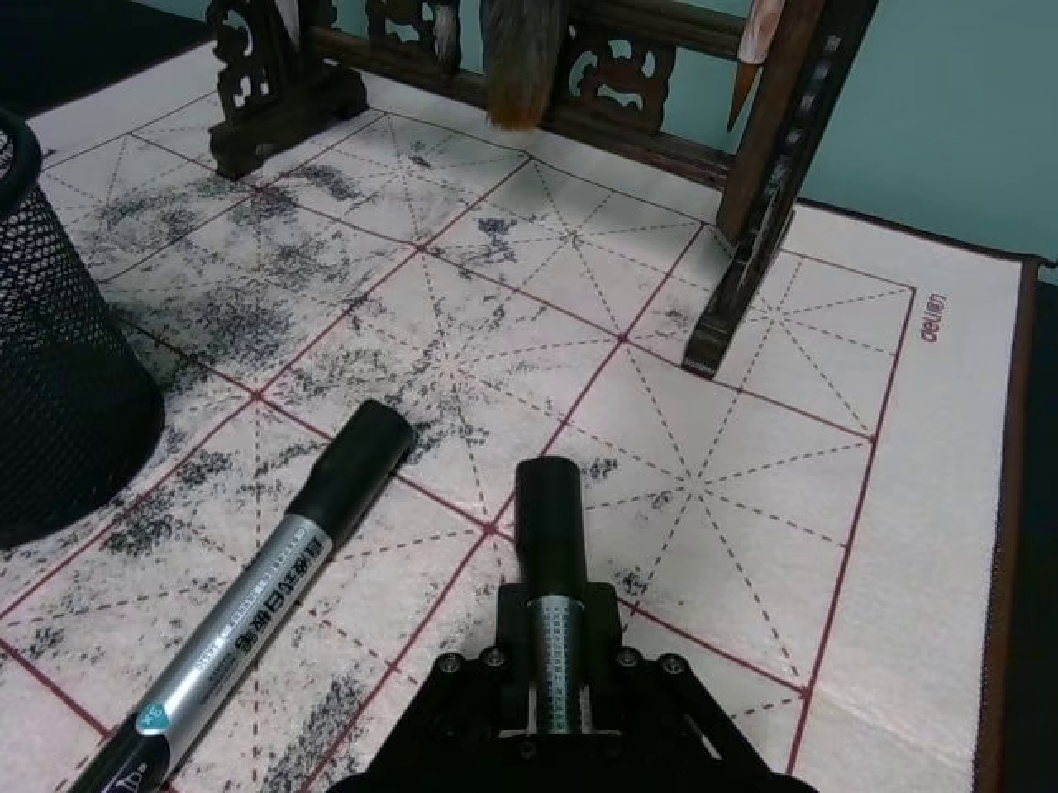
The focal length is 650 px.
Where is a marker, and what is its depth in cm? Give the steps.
Location: (185, 698)
Endpoints: (224, 594), (273, 631)
Size in the image = sqrt((273 - 224)^2 + (631 - 594)^2) = 61 px
True size ≈ 1.6 cm
Distance from the camera = focal length * true size / size in the image = 650 * 1.6 / 61 = 17.0 cm
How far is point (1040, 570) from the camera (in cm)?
20.2
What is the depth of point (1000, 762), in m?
0.166
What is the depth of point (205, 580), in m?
0.192
